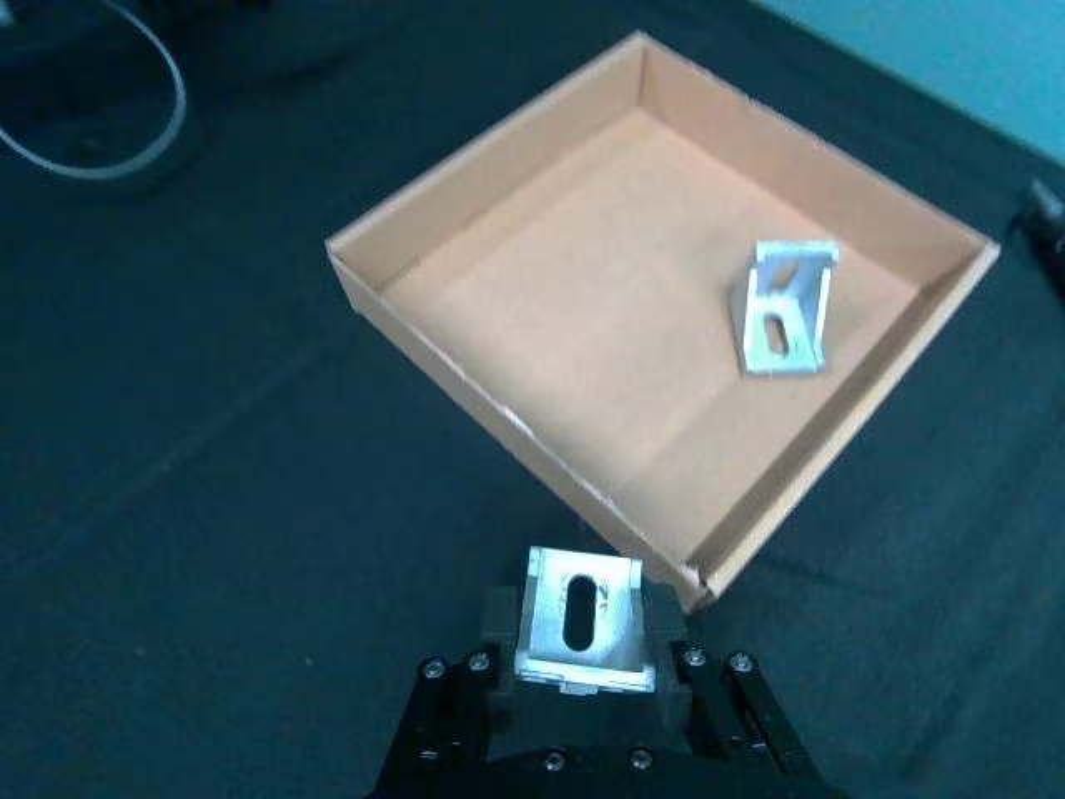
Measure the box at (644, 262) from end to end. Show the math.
Actual span ~ 20.3 cm
Edges: (487, 131), (853, 435)
Apparent span = sqrt((853 - 487)**2 + (435 - 131)**2) = 476 px
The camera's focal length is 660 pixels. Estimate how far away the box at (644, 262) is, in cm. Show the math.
Depth = focal length * actual span / apparent span = 660 * 20.3 / 476 = 28.1 cm
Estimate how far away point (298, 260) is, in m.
0.317
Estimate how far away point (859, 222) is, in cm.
31.3
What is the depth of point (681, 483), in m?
0.265
